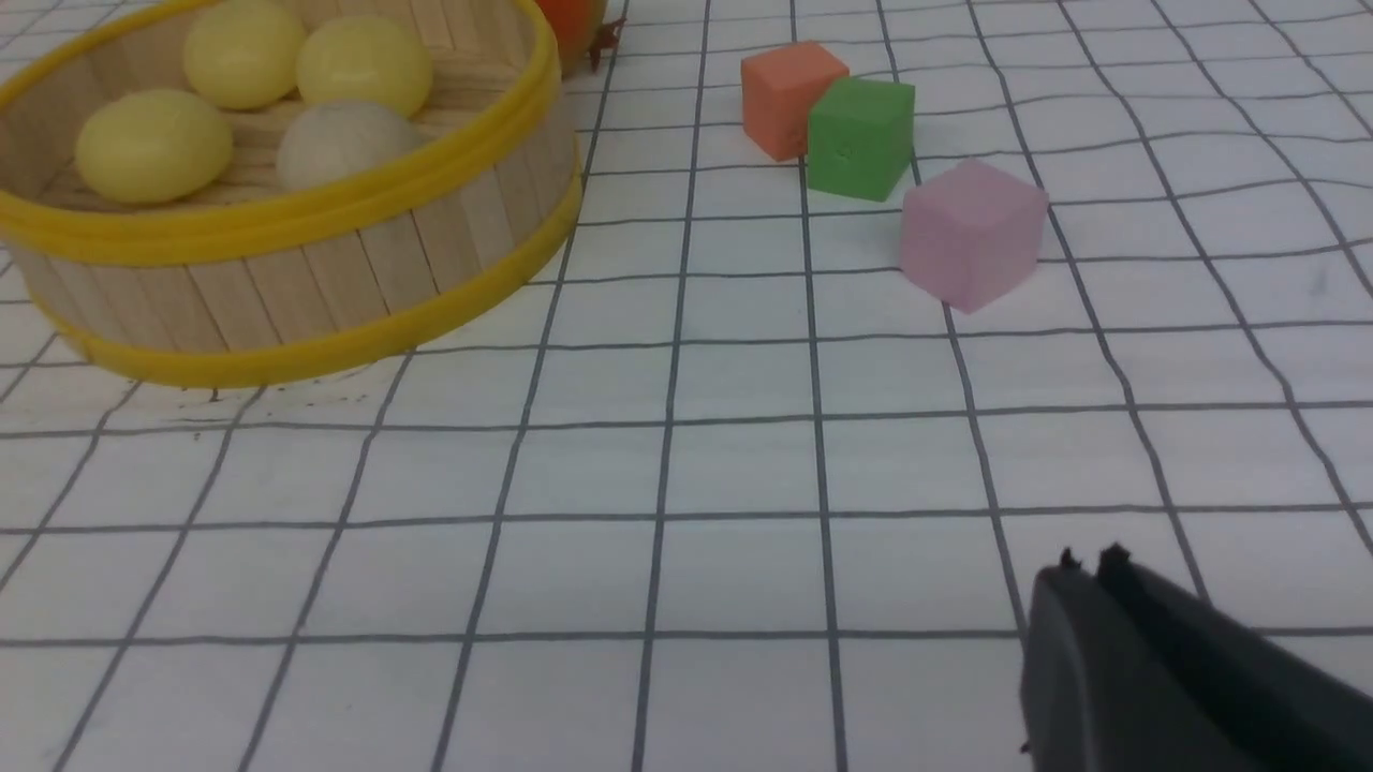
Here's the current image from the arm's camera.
If someone blew on the basket seen at (250, 285) from the side facing away from the middle of the photo, which way would it drift in the image, right or left?
Right.

If I pad the canvas so the yellow bun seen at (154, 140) ends up centred, which side needs no padding, left or right?
Right.

Would the NumPy slice img[:, :img.shape[1] // 2] include the yellow bun?
Yes.

